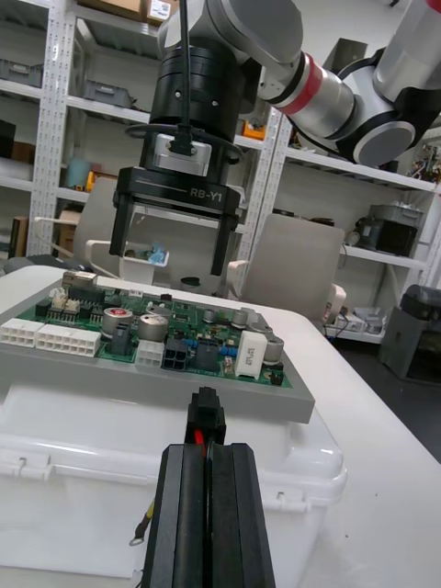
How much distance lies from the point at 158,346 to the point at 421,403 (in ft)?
8.40

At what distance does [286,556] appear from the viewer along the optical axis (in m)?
0.23

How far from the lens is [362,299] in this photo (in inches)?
129.31

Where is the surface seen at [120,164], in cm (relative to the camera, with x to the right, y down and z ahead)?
(-73.9, -97.9, 274.8)

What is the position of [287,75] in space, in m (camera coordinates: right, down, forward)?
(0.072, -0.225, 0.370)

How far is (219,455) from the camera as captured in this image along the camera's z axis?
0.10 metres

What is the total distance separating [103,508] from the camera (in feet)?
0.69

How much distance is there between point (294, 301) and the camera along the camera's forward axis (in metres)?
1.89

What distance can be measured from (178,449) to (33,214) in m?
2.59

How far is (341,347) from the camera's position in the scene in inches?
119.35

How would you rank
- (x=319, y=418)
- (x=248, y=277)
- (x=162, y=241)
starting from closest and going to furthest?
(x=319, y=418) → (x=248, y=277) → (x=162, y=241)

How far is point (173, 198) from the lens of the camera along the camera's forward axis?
0.34 meters

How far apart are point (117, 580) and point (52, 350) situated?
0.16m

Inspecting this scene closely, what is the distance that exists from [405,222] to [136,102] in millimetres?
2201

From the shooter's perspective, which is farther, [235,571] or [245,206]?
[245,206]

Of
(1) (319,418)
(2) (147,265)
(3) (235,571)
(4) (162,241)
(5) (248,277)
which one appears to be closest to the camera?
(3) (235,571)

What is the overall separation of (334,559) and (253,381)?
17.9 centimetres

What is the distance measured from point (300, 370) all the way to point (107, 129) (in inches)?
103.79

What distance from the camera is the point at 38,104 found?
2.47m

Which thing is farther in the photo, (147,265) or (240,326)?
(147,265)

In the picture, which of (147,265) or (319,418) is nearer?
(319,418)

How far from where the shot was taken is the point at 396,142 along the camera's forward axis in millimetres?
439

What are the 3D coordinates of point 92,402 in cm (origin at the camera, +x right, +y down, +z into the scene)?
(-6.9, 6.1, 19.8)
